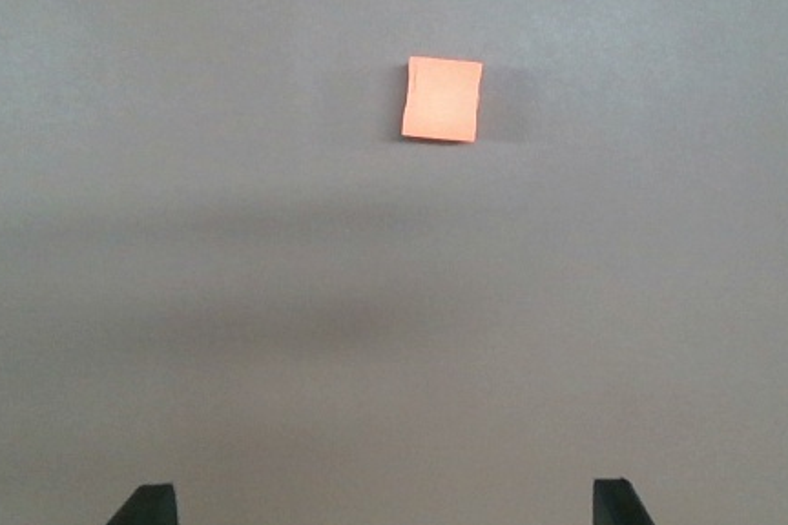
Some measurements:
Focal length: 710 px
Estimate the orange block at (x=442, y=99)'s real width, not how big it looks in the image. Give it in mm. 64mm
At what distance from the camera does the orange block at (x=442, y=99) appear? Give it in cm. 57.3cm
